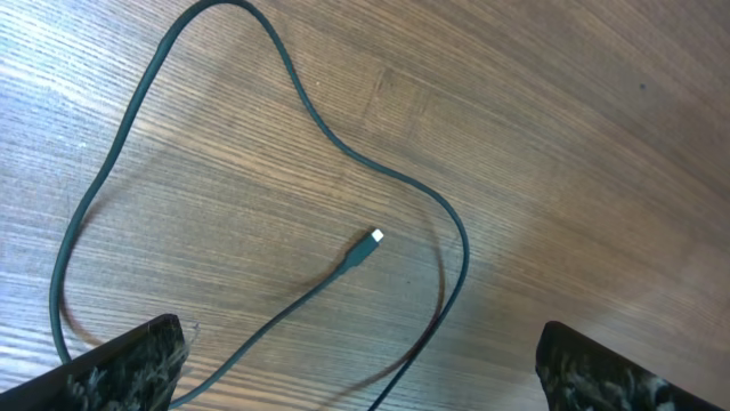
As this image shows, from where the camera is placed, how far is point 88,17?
19.2cm

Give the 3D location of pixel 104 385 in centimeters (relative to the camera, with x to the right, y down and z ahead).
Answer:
(-4.8, 3.3, 6.7)

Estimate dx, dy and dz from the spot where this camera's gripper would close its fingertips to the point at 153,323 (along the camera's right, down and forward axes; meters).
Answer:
(-0.048, -0.007, -0.011)

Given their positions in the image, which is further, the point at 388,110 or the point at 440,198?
the point at 440,198

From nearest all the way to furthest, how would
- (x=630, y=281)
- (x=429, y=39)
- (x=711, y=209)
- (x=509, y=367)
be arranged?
(x=429, y=39) → (x=509, y=367) → (x=630, y=281) → (x=711, y=209)

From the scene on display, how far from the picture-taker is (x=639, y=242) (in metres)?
0.354

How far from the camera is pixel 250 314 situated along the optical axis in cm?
24.3

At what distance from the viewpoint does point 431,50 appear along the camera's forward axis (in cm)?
25.6

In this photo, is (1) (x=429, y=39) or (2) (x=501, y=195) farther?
(2) (x=501, y=195)

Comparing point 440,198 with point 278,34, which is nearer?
point 278,34

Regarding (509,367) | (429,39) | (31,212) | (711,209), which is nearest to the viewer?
(31,212)

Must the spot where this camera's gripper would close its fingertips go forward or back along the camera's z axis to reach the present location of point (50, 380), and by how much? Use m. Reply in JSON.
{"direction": "back", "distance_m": 0.035}

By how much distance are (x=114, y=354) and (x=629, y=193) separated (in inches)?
15.70

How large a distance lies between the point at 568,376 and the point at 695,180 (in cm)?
40.7

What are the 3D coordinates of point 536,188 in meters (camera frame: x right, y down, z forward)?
(0.141, -0.015, 0.303)

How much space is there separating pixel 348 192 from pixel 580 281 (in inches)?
9.32

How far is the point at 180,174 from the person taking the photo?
0.713 ft

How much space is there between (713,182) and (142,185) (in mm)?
513

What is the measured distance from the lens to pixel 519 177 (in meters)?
0.296

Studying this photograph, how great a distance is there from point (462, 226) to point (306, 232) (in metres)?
0.121

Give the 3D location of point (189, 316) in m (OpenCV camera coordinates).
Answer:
(-0.110, 0.069, 0.231)

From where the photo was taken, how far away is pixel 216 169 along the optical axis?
223 mm

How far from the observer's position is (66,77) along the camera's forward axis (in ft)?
0.632

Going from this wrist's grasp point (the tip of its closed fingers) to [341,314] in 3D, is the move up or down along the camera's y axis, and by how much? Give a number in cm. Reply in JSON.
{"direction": "down", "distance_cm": 4.3}

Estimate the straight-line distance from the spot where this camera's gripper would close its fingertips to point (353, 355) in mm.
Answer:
193

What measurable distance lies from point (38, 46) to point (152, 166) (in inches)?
3.05

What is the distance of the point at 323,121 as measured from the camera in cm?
23.7
